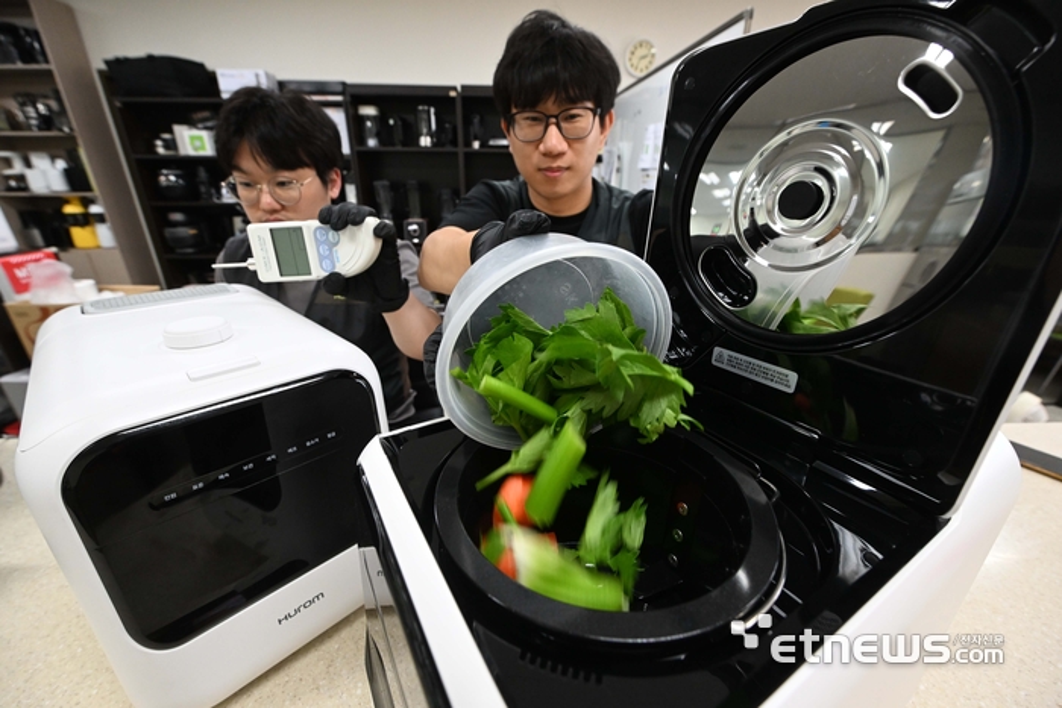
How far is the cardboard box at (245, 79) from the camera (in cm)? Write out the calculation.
Edge pixels: (218, 86), (274, 75)
True size: about 31.3 cm
Size in pixels = sqrt((274 - 218)^2 + (86 - 75)^2) = 57 px
Focal length: about 420 px
Distance from the camera = focal length * true size / size in pixels = 420 * 31.3 / 57 = 230.6 cm
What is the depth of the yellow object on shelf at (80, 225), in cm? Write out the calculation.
Edge pixels: (70, 196), (88, 248)
True size: about 32.1 cm
Size in pixels = sqrt((88 - 70)^2 + (248 - 196)^2) = 55 px
Distance from the camera = focal length * true size / size in pixels = 420 * 32.1 / 55 = 245.1 cm
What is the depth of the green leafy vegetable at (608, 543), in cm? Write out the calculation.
Edge pixels: (606, 473), (629, 597)
True size: about 8.6 cm
Size in pixels = sqrt((629 - 606)^2 + (597 - 473)^2) = 126 px
Distance from the camera = focal length * true size / size in pixels = 420 * 8.6 / 126 = 28.7 cm
